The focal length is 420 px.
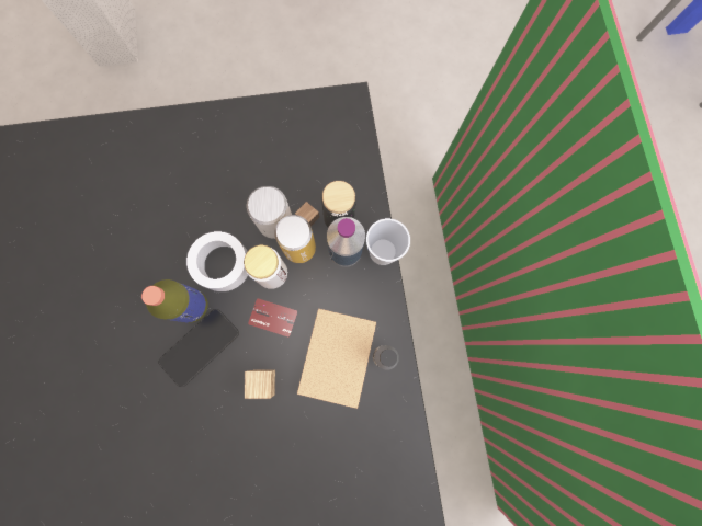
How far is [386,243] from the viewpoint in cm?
85.9

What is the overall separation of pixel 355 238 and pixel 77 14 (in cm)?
143.0

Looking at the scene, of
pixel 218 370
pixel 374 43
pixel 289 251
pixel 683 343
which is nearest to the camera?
pixel 683 343

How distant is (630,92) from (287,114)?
630 millimetres

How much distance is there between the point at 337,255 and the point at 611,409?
0.540m

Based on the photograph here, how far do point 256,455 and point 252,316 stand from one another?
0.259 metres

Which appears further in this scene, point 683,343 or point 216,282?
point 216,282

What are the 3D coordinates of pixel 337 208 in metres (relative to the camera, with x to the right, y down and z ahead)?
(-0.024, -0.096, 0.735)

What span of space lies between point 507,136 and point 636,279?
1.526ft

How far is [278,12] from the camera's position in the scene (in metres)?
1.746

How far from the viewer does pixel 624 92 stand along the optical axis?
58.2cm

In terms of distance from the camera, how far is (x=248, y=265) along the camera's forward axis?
720 millimetres

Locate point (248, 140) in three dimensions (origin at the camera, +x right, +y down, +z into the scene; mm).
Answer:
(-221, -264, 901)

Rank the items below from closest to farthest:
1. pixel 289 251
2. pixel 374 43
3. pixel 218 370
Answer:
1. pixel 289 251
2. pixel 218 370
3. pixel 374 43

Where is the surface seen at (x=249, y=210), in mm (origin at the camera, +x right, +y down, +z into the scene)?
(-184, -94, 756)

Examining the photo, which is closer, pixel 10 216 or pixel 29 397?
pixel 29 397

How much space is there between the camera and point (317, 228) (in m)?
0.867

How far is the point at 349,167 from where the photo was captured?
89.5 cm

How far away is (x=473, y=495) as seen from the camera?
1.400m

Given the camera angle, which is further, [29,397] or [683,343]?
[29,397]

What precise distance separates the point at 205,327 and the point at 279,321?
0.466 feet

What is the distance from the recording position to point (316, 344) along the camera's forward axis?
0.800 metres

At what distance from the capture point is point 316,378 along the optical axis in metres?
0.788
